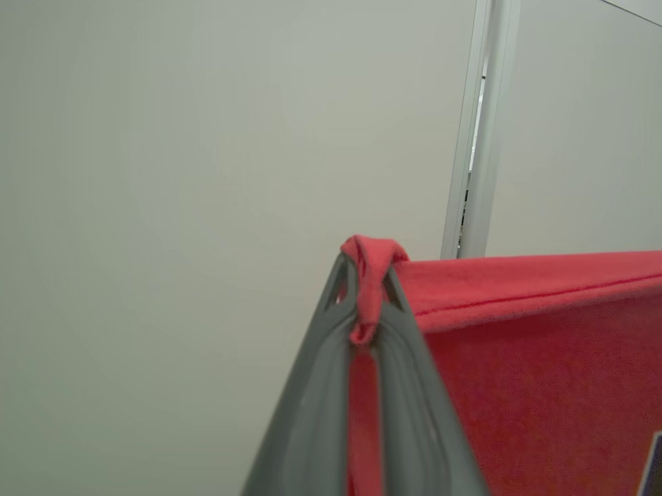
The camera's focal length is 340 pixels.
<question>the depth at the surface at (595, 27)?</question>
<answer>48 centimeters.</answer>
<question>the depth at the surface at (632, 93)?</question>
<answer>50 centimeters.</answer>
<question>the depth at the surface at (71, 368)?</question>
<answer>43 centimeters.</answer>
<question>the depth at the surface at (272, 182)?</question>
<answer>44 centimeters.</answer>
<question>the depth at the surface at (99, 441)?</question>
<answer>44 centimeters.</answer>
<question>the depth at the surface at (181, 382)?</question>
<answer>45 centimeters.</answer>
